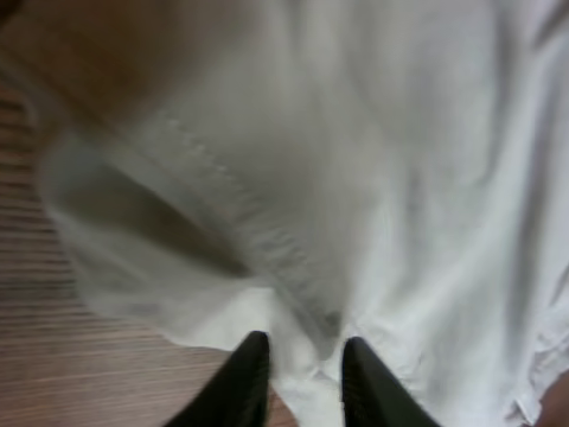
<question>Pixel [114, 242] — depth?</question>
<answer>0.121 m</answer>
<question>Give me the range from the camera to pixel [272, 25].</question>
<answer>0.101 m</answer>
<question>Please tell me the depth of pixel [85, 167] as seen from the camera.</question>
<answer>0.110 m</answer>
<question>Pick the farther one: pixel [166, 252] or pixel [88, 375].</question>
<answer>pixel [88, 375]</answer>
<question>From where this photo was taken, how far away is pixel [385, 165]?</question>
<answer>0.135 m</answer>
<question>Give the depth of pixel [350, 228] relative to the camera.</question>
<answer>0.144 m</answer>
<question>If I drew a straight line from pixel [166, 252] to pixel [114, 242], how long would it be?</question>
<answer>0.016 m</answer>
